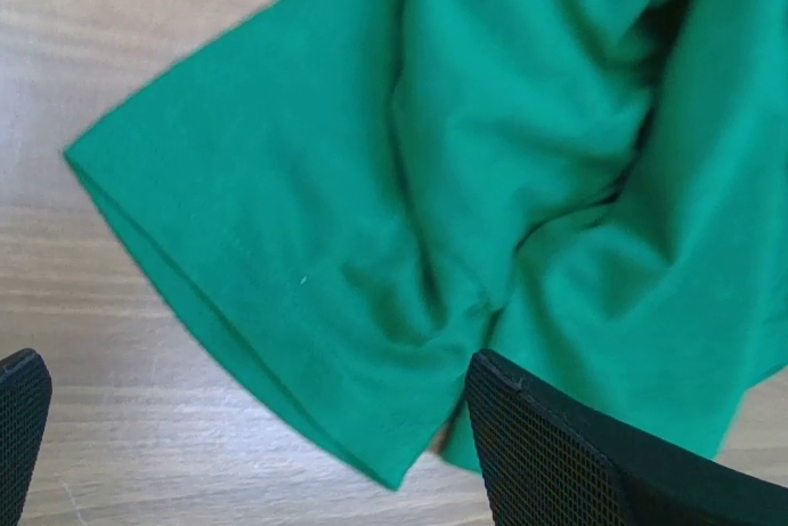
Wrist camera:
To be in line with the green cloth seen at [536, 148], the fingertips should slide 0.09 meters to the right.
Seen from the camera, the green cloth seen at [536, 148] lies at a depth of 0.26 meters.
